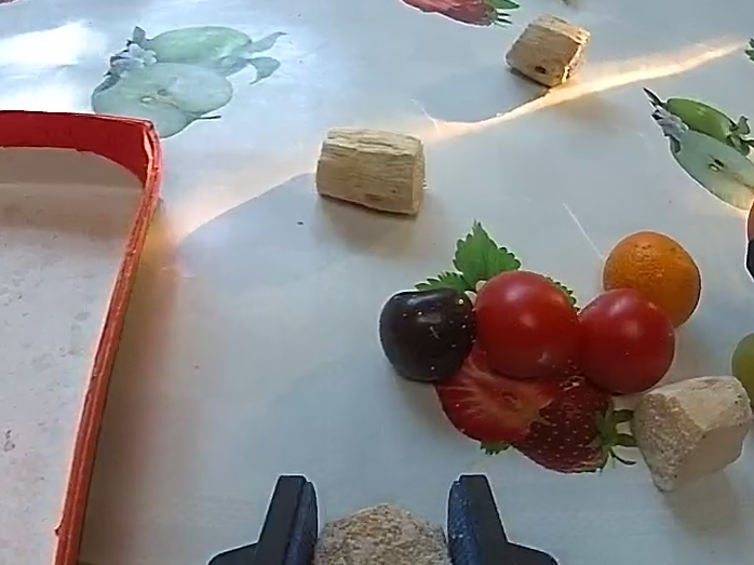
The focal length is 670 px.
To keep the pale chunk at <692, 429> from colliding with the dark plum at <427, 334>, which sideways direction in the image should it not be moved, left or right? Left
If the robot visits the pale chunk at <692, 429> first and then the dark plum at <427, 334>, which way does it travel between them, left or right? Left
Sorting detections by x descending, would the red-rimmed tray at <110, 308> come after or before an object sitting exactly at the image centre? After
